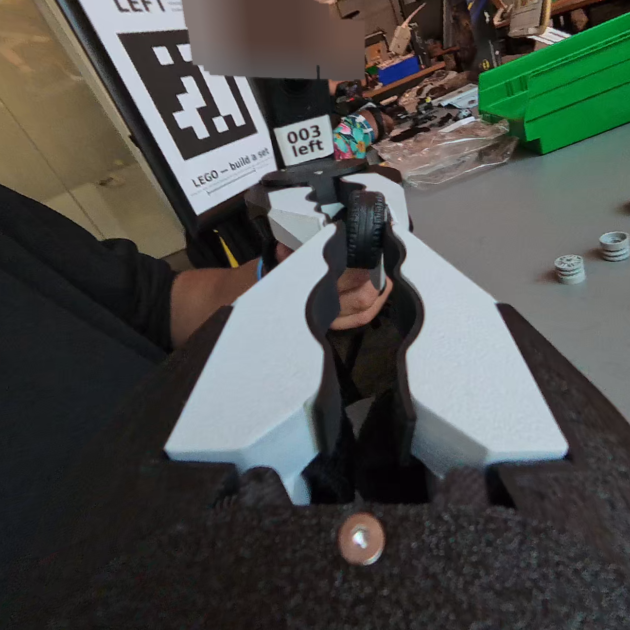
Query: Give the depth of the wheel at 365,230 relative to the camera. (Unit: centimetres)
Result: It's 13.6 centimetres away.
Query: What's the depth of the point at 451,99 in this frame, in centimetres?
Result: Looks like 110.1 centimetres.
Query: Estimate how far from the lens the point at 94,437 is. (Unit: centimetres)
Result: It's about 27.7 centimetres away.
